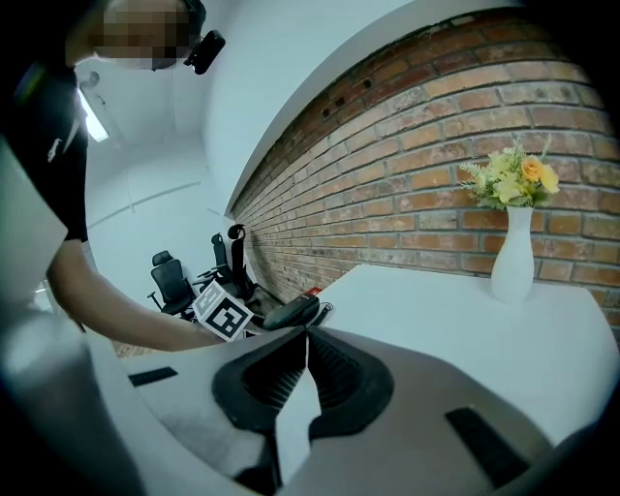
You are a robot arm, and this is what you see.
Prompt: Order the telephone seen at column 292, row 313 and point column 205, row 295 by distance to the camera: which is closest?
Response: point column 205, row 295

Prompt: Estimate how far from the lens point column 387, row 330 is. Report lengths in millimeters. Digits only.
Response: 256

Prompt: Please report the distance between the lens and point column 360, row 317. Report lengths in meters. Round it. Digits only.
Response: 0.32

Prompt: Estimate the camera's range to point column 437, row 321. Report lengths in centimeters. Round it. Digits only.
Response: 22

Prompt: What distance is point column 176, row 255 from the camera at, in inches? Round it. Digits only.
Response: 71

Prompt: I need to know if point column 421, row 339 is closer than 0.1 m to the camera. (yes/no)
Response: No.

